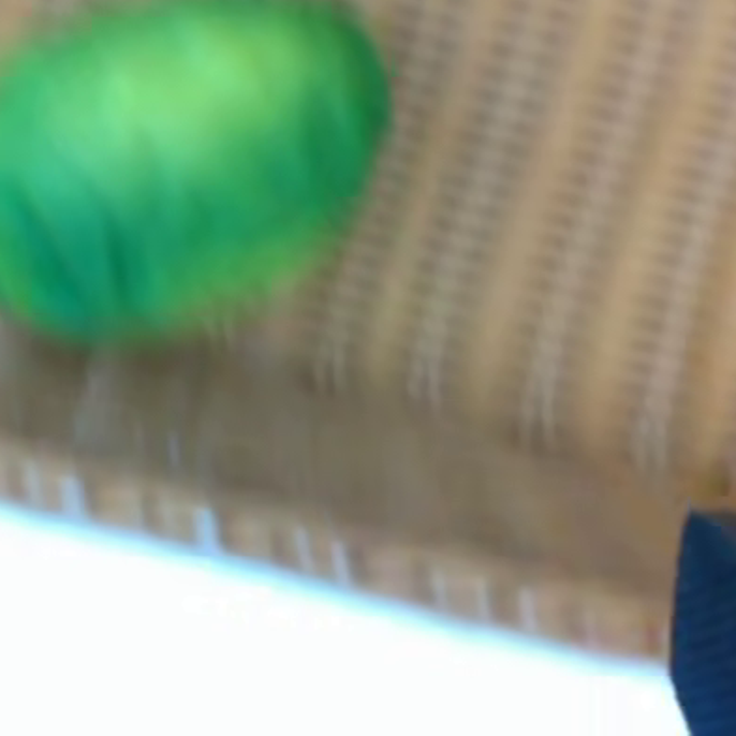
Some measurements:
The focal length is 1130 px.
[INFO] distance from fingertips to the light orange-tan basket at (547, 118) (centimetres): 17
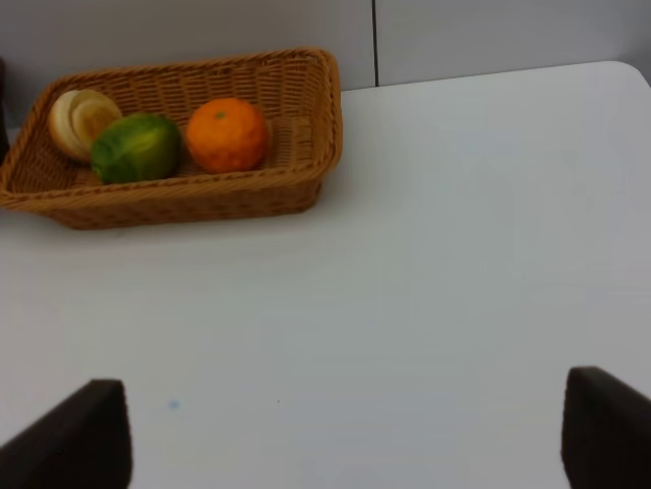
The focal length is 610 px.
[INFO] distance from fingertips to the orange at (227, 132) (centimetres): 45
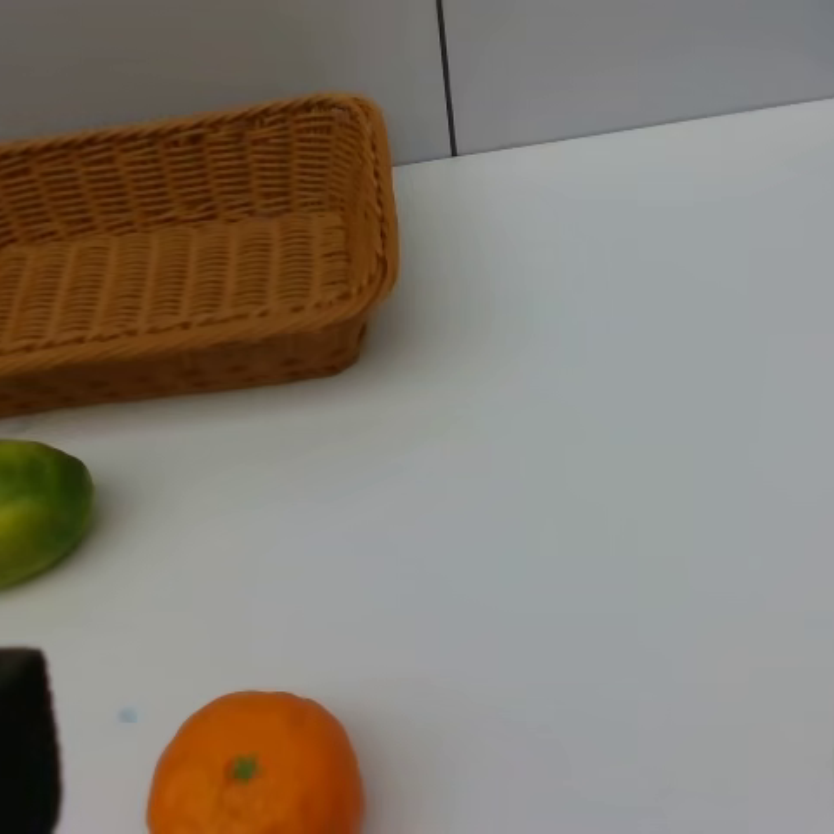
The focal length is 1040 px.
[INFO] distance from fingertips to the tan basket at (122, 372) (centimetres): 42
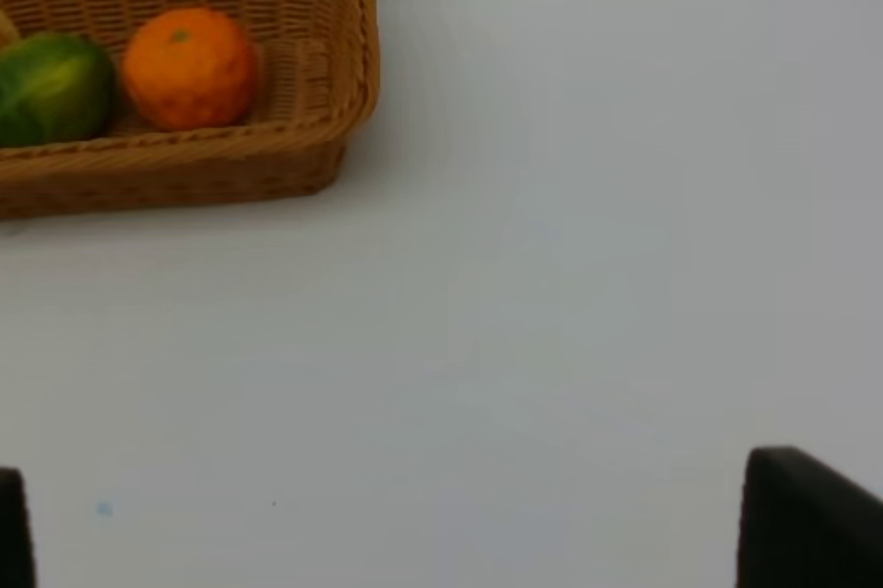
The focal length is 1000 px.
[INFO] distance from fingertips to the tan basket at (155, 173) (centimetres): 40
